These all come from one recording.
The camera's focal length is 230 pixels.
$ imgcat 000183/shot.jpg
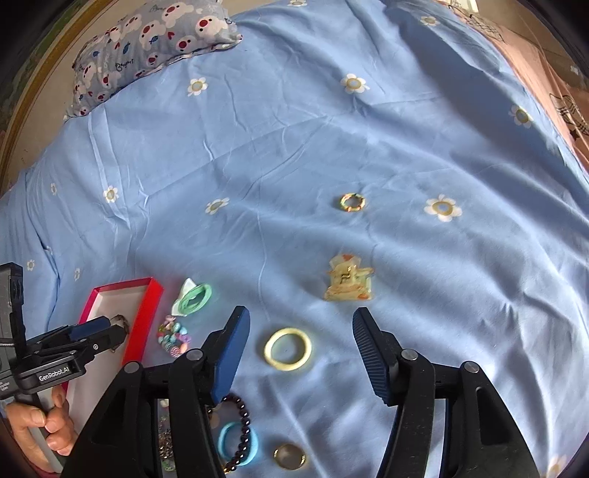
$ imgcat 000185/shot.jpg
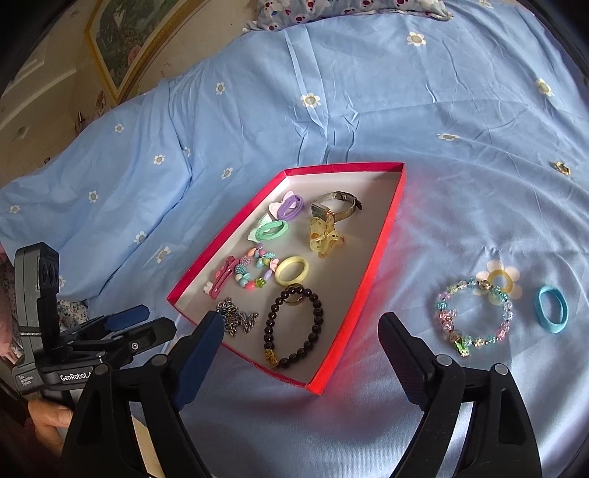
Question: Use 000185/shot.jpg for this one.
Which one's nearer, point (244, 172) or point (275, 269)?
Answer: Point (275, 269).

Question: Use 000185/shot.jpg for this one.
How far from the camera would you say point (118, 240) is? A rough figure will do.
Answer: 531 mm.

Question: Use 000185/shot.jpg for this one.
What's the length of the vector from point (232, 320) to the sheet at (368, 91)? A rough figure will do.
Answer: 511 mm.

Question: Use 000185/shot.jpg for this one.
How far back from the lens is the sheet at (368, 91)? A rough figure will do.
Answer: 393 mm.

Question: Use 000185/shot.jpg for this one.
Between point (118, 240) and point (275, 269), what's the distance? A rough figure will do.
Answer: 608 mm.

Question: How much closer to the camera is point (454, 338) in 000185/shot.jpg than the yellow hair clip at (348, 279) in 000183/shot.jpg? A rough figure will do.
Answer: 56 mm.

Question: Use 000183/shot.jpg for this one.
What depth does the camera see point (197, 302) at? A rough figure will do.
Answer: 226 mm.

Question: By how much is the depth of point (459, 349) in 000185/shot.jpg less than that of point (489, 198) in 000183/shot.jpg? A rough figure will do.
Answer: 95 mm.

